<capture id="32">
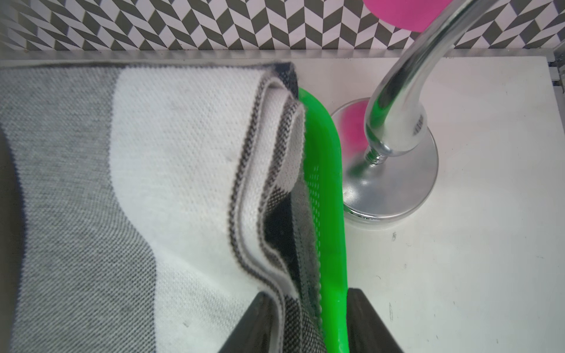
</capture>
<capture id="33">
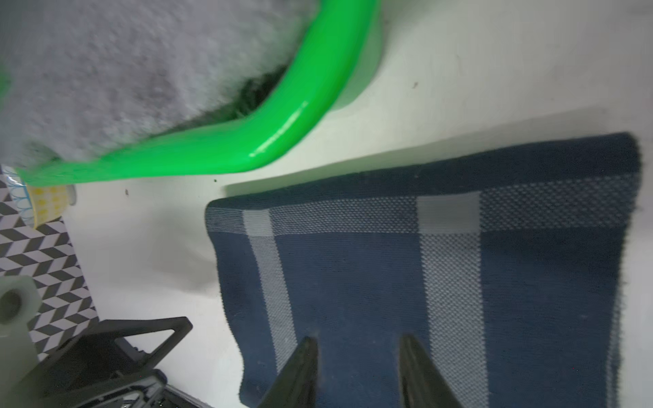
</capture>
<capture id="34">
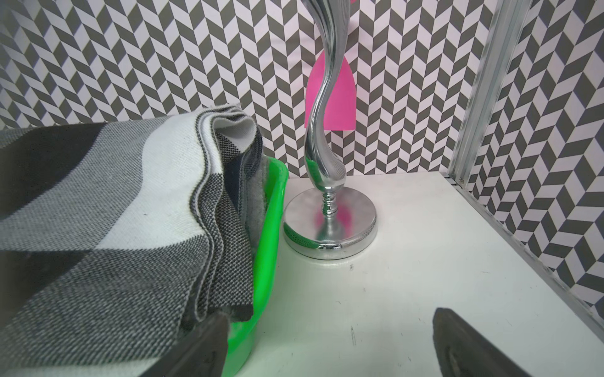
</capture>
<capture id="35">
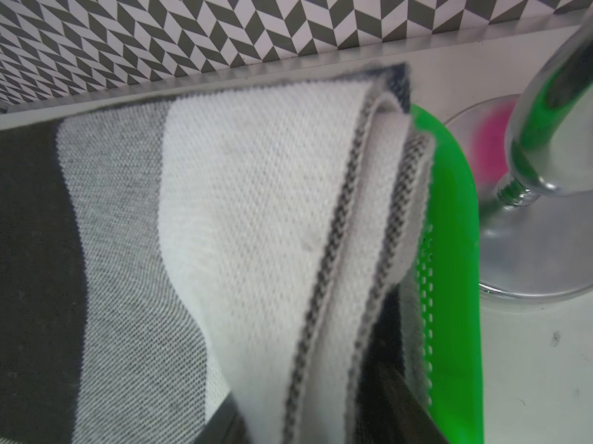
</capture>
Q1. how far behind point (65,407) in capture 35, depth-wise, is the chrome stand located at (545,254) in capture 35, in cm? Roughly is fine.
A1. 5 cm

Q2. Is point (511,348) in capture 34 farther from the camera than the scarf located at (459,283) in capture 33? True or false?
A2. true

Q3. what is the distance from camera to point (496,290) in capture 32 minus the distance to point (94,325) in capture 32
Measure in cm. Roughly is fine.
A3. 11 cm

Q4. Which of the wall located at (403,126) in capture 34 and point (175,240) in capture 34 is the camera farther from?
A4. the wall located at (403,126) in capture 34

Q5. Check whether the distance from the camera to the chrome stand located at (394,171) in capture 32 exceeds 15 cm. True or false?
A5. true

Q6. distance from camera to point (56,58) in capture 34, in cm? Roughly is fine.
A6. 37 cm

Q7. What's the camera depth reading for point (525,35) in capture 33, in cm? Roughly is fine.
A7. 11 cm

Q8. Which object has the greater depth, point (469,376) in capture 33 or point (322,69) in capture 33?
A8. point (469,376) in capture 33

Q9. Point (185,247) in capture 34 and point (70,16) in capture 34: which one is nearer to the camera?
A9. point (185,247) in capture 34

